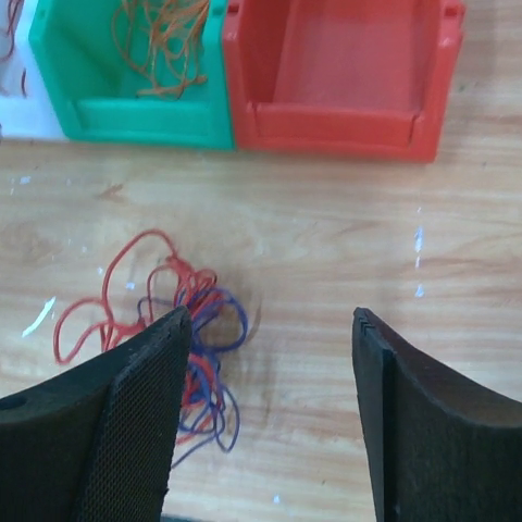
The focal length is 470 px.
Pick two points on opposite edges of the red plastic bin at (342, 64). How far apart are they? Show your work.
True size ≈ 11.9 cm
Opposite edges: (227, 81), (449, 81)
Apparent size = 449 - 227 = 222 px
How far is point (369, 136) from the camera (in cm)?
26.7
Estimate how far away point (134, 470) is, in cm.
9.4
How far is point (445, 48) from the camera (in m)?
0.23
